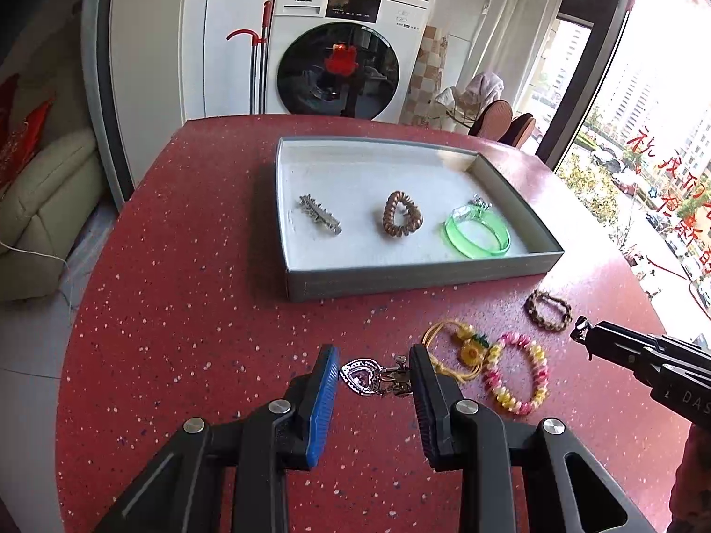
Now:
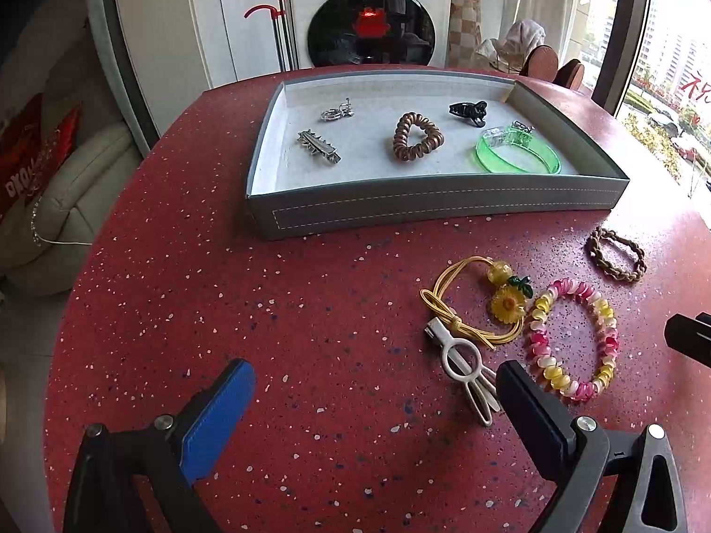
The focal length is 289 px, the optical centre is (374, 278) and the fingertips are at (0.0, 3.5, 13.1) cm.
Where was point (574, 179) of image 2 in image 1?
[519, 258]
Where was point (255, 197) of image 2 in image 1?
[293, 272]
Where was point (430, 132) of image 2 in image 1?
[413, 213]
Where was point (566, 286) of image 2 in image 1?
[510, 338]
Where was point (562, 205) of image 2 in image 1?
[509, 274]
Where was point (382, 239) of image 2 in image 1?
[381, 305]
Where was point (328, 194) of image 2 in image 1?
[347, 273]
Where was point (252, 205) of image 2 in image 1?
[289, 277]
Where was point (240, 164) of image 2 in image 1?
[246, 220]
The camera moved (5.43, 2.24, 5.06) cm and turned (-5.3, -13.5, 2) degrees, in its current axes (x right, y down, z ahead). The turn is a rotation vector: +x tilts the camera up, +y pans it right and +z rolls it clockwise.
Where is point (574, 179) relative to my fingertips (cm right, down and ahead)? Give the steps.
Match in image 1: (519, 258)
Lens distortion: too large to triangulate
Depth by eye ≈ 15.4 cm
Right of the camera ≈ 13.7 cm
Down from the camera ≈ -6.8 cm
From the fingertips = (right, down, depth) - fingertips = (13.7, -6.8, 15.4) - (0.0, 3.5, 13.1) = (13.7, -10.3, 2.3) cm
If I closed now, would that point be between the fingertips? no
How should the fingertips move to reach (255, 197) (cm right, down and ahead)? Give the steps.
Match in image 1: (293, 272)
Lens distortion: too large to triangulate
Depth by eye ≈ 13.8 cm
Right of the camera ≈ -6.2 cm
Down from the camera ≈ -4.2 cm
From the fingertips = (right, down, depth) - fingertips = (-6.2, -4.2, 13.8) - (0.0, 3.5, 13.1) = (-6.2, -7.7, 0.7) cm
If I closed now, would that point be between the fingertips? no
